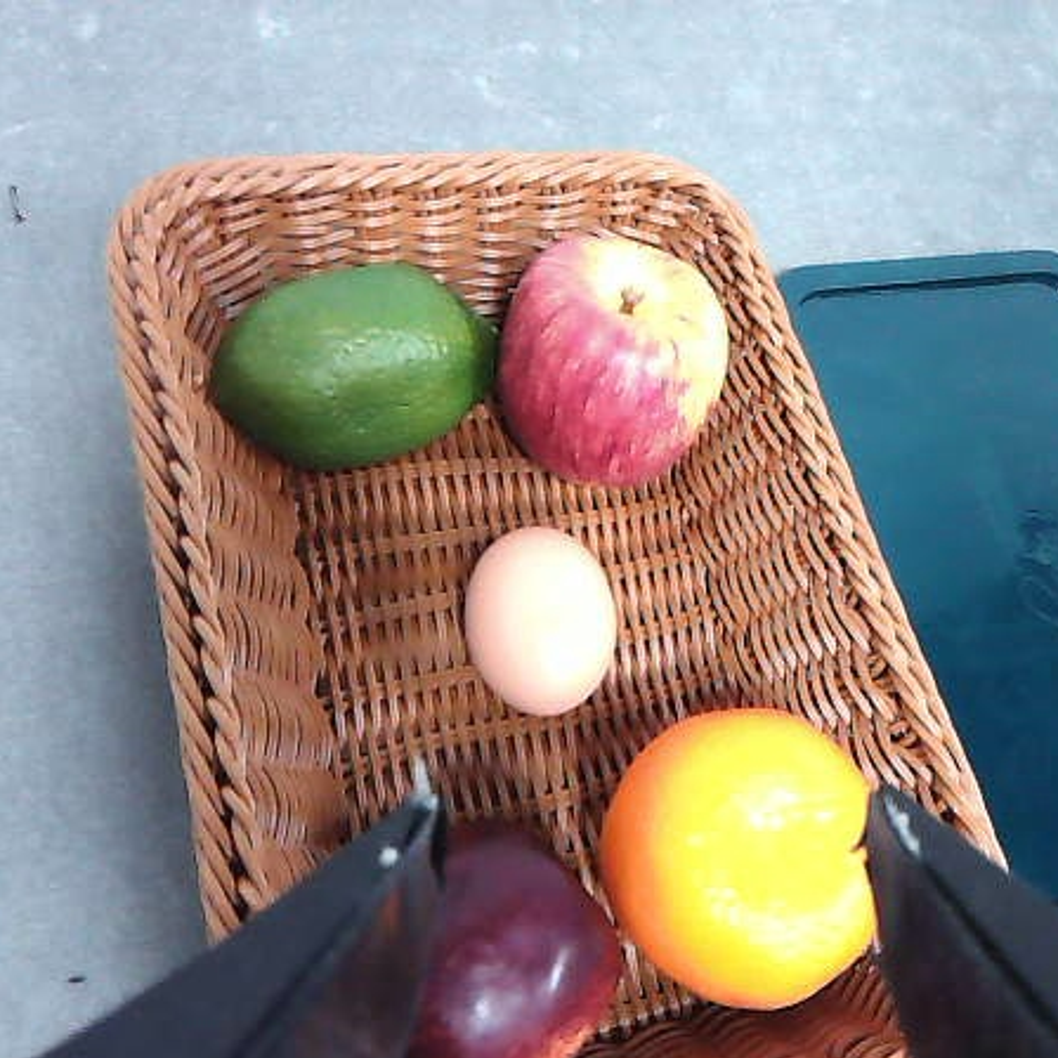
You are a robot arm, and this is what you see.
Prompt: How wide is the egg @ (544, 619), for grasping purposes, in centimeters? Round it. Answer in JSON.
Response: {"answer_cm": 4}

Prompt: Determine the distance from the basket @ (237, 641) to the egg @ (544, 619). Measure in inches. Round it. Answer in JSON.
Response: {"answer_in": 3}

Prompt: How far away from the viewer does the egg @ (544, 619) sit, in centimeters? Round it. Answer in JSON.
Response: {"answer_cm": 30}

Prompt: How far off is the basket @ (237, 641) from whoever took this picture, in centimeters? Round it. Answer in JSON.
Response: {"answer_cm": 27}

